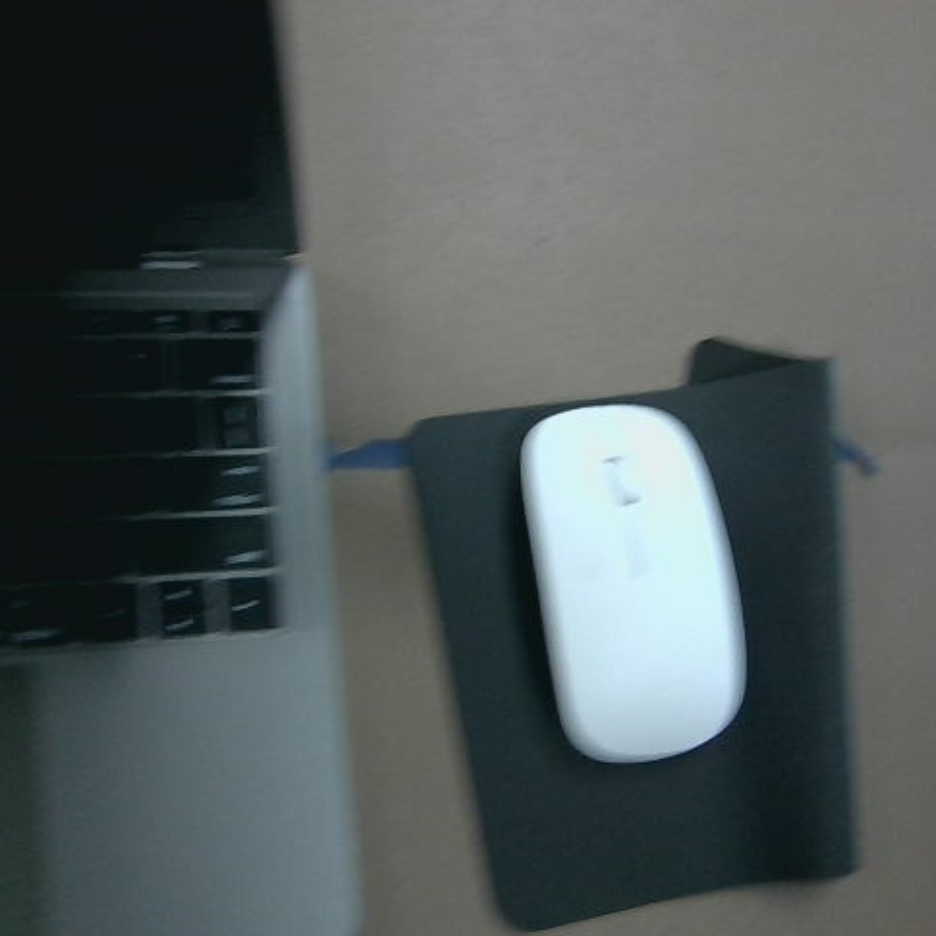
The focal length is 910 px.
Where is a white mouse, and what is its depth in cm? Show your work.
Position in the image: (640, 599)
Edges: (608, 405), (664, 756)
Size in the image = sqrt((664 - 608)^2 + (756 - 405)^2) = 355 px
Physical size: about 11.1 cm
Distance from the camera = focal length * physical size / size in the image = 910 * 11.1 / 355 = 28.5 cm
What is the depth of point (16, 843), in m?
0.255
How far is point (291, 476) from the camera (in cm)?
27.9
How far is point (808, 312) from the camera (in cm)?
33.0
